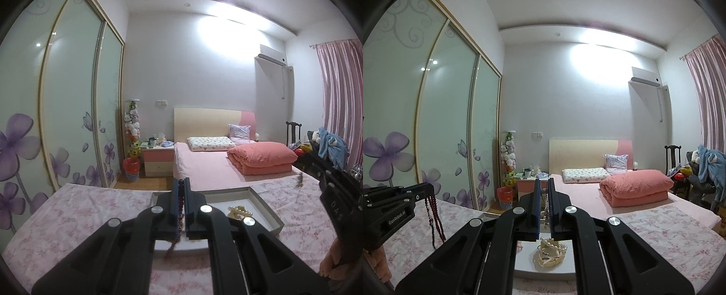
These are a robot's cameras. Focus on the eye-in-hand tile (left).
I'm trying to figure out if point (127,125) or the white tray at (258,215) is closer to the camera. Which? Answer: the white tray at (258,215)
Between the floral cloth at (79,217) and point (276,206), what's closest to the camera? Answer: the floral cloth at (79,217)
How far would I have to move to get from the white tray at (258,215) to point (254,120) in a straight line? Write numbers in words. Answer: eight feet
